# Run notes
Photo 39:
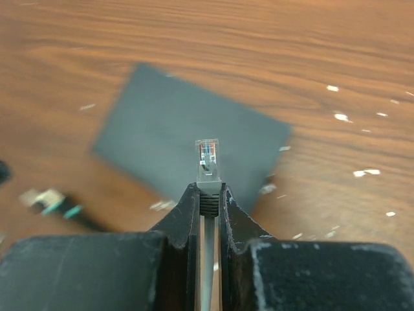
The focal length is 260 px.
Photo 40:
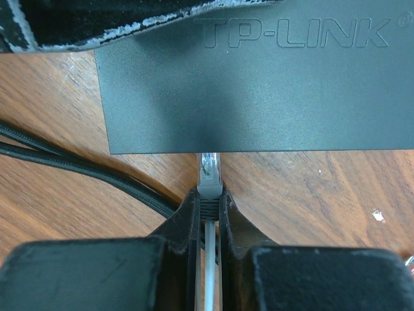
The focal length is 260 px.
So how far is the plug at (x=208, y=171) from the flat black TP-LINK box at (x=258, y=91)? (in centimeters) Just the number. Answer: 4.6
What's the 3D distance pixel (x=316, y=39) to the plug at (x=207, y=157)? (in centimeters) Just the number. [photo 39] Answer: 17.4
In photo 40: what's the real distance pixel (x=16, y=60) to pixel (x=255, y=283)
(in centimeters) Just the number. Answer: 14.9
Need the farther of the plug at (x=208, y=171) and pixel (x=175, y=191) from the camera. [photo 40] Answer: pixel (x=175, y=191)
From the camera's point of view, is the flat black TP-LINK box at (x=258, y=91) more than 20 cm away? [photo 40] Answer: No.
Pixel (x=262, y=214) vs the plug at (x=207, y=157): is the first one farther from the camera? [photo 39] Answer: Yes.
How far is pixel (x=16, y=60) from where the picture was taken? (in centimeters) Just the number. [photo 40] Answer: 12.2
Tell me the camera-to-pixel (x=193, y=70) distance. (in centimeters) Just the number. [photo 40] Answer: 10.7
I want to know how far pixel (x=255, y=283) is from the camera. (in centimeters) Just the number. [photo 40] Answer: 3.2
